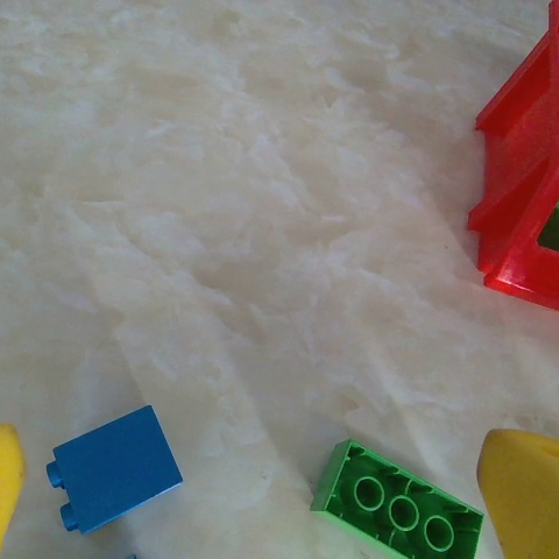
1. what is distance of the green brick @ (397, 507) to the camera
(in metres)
About 0.191 metres.
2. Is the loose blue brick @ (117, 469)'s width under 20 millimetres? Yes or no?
No.
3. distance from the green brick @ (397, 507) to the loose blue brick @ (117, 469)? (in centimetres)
About 11.6 centimetres, straight-line.
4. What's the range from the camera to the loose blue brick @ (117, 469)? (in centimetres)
Looks like 16.6 centimetres.
